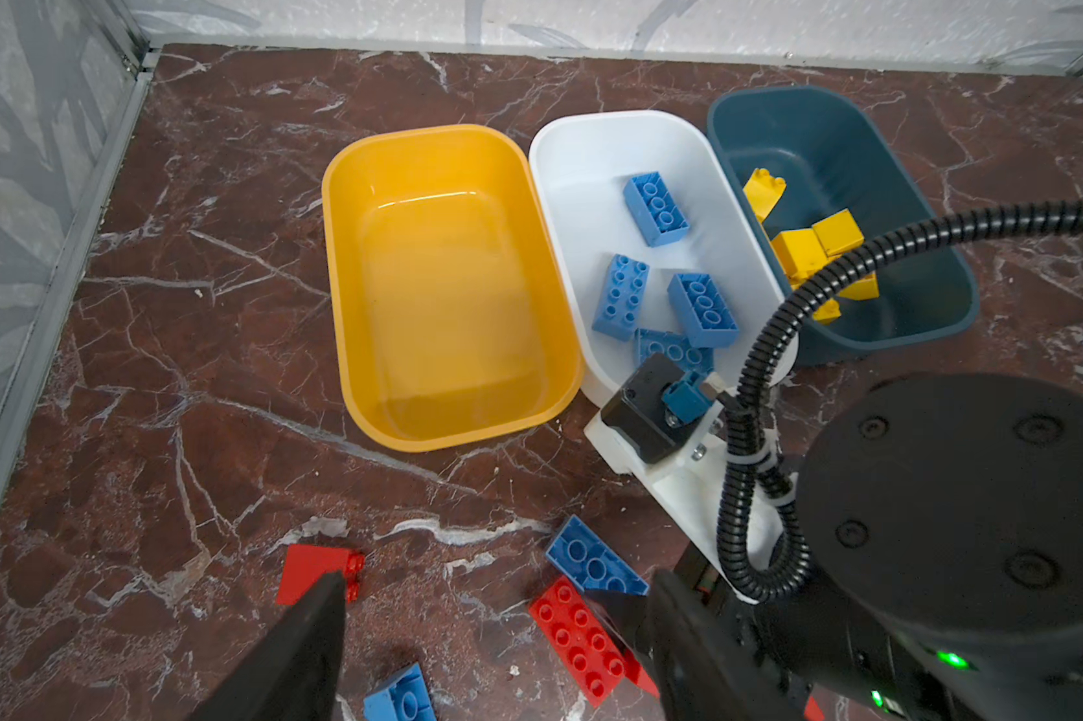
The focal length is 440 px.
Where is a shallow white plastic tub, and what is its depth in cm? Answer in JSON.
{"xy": [591, 150], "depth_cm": 40.0}
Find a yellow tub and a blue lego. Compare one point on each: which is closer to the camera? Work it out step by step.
Yellow tub: pixel (453, 314), depth ≈ 37.0 cm
Blue lego: pixel (578, 552), depth ≈ 29.7 cm
Comparison: 29.7 < 37.0
Closer: blue lego
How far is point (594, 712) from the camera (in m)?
0.28
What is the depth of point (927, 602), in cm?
8.5
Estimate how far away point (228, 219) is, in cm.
39.5
